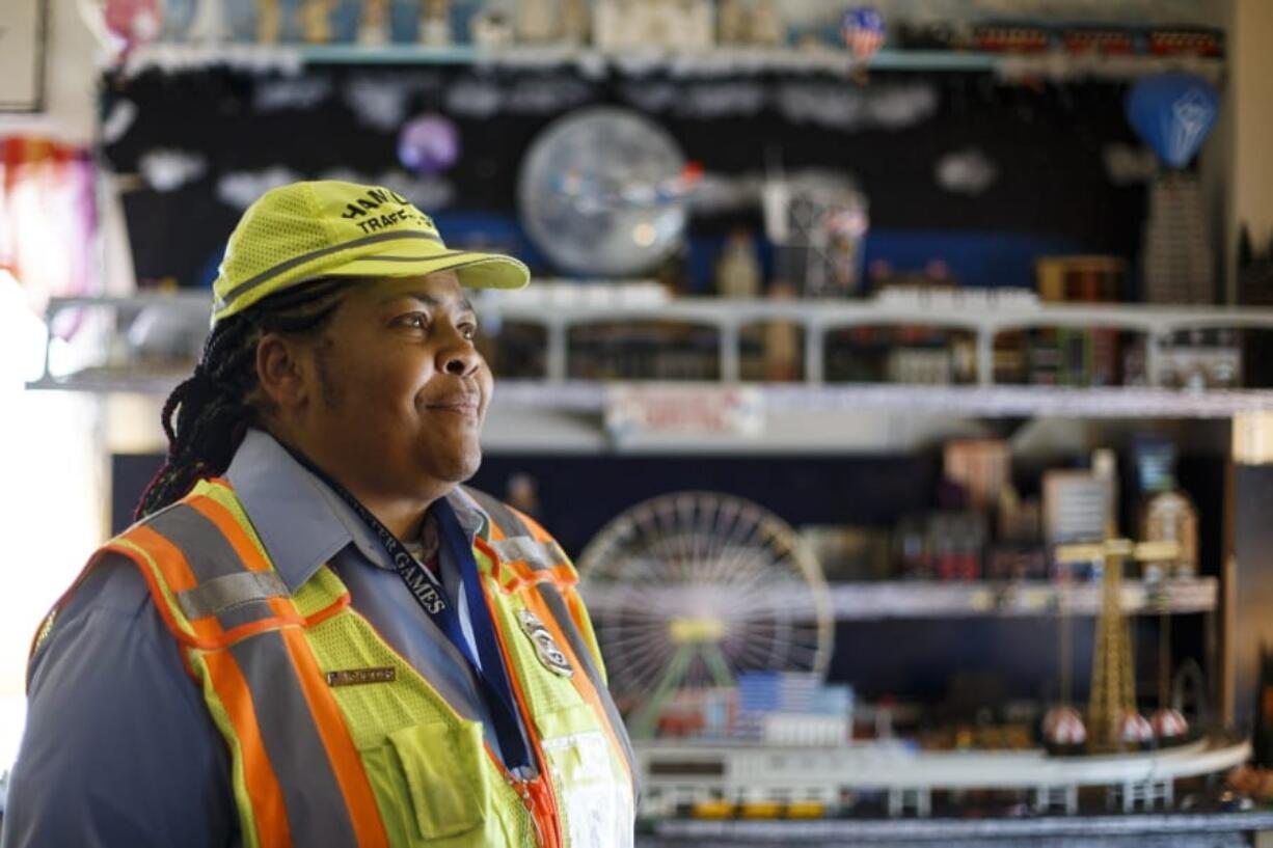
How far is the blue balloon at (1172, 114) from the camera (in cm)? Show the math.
Opposite edges: (1174, 71), (1174, 169)
Real size ≈ 27.0 cm
Apparent size = 169 − 71 = 98 px
Focal length ≈ 1570 px
Depth = focal length × real size / apparent size = 1570 × 27.0 / 98 = 432.6 cm
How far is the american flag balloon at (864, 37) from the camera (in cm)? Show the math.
Opposite edges: (862, 6), (862, 61)
Real size ≈ 15.4 cm
Apparent size = 61 − 6 = 55 px
Depth = focal length × real size / apparent size = 1570 × 15.4 / 55 = 439.6 cm
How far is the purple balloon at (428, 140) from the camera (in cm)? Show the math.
Opposite edges: (397, 145), (460, 144)
Real size ≈ 17.9 cm
Apparent size = √((460 − 397)² + (145 − 144)²) = 63 px
Depth = focal length × real size / apparent size = 1570 × 17.9 / 63 = 446.1 cm
